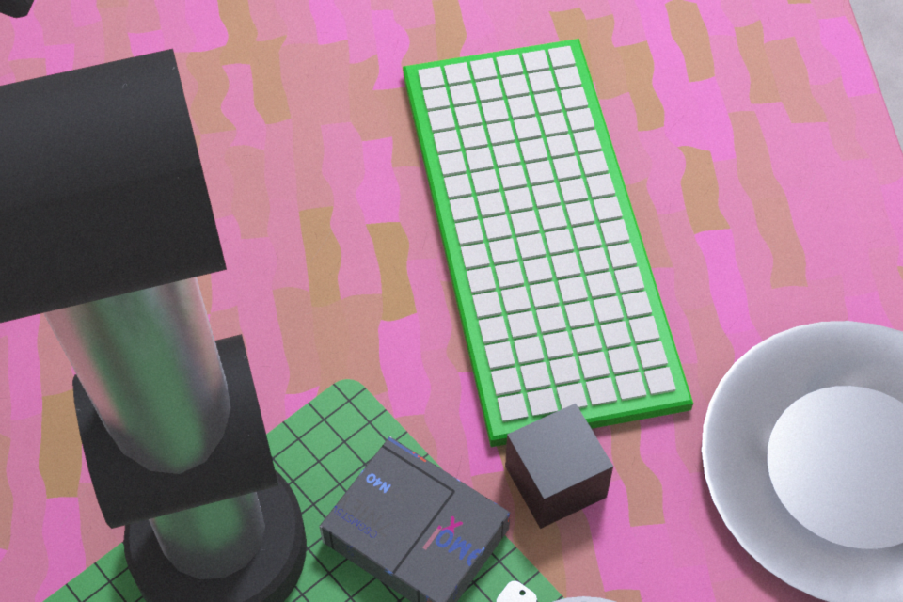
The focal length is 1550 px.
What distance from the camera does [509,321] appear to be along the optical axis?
3.265 ft

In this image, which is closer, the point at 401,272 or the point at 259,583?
the point at 259,583

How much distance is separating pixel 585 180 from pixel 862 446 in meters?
0.255

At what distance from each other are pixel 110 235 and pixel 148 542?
1.411 feet

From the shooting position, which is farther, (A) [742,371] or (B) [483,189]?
(B) [483,189]

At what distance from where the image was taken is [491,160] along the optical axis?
1059 mm

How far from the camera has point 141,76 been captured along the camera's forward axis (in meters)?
0.513

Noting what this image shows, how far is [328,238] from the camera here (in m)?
1.048

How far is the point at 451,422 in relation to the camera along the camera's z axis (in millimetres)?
977

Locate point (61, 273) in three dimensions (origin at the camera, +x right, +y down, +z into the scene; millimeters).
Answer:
(-129, -9, 512)

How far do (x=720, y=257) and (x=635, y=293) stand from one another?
74 mm

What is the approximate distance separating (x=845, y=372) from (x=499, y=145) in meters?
0.279

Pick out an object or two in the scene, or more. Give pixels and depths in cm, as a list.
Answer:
- box (415,526): 91.2 cm

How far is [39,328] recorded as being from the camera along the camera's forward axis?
1.012 m

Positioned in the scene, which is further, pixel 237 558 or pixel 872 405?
pixel 872 405

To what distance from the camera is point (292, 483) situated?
95.6 cm

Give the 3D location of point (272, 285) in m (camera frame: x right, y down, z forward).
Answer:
(-0.119, -0.010, 1.029)

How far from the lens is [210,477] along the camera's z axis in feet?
2.493
